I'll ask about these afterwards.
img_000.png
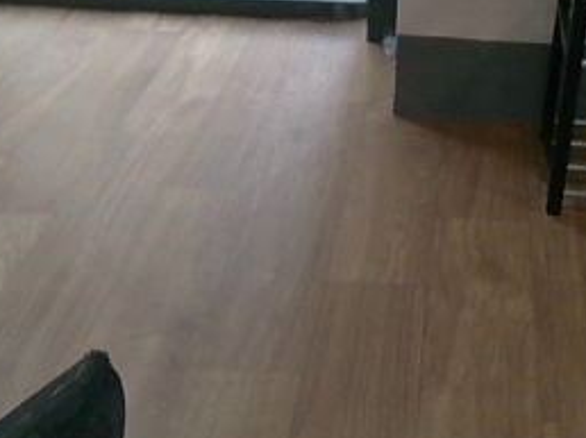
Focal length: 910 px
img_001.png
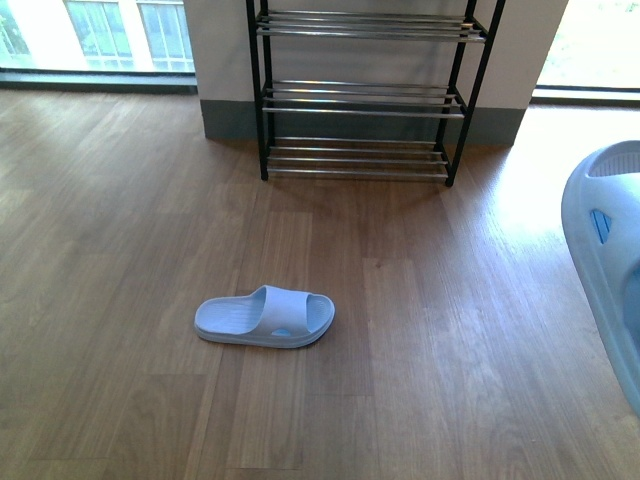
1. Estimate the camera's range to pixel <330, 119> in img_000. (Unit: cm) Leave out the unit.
122.7
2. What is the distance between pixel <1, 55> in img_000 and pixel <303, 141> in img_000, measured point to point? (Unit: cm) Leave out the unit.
57.2
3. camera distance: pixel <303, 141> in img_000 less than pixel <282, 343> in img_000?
nope
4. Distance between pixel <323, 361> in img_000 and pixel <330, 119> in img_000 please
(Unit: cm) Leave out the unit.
47.4
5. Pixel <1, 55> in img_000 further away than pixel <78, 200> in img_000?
yep
